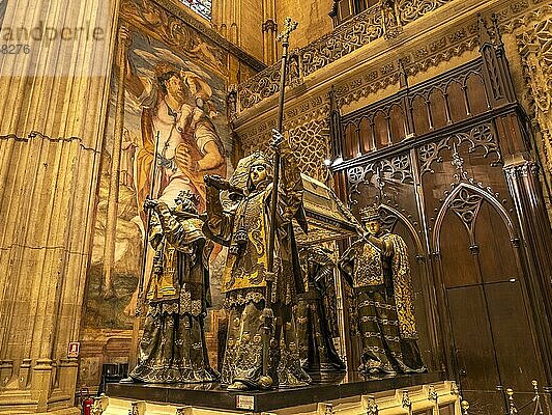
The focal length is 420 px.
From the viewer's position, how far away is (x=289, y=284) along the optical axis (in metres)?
3.56

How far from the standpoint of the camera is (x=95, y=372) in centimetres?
724

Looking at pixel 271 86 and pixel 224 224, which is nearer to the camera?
pixel 224 224

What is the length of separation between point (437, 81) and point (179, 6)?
7.58 metres

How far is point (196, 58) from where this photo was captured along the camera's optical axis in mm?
11824

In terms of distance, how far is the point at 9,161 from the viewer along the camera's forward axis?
6.98 meters

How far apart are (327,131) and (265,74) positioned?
2861mm

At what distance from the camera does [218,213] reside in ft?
13.5

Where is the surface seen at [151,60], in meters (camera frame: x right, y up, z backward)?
(-3.08, 3.62, -10.34)

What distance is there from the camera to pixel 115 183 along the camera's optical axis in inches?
335

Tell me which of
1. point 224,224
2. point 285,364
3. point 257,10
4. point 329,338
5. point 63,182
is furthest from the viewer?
point 257,10

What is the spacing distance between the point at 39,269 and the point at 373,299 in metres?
5.11

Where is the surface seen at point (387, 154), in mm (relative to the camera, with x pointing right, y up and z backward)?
(2292, 1094, -8717)

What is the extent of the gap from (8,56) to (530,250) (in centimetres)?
945

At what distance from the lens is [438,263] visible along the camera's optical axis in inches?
297

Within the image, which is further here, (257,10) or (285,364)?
(257,10)

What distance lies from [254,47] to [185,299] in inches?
468

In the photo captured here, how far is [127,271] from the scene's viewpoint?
825 cm

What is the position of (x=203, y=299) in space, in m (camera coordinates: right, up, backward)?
(-0.82, -1.04, -4.77)

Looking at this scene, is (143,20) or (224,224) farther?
(143,20)

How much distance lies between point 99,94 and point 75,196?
2.27m

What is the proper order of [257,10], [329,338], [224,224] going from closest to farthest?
[224,224] → [329,338] → [257,10]

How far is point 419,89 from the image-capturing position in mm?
8768
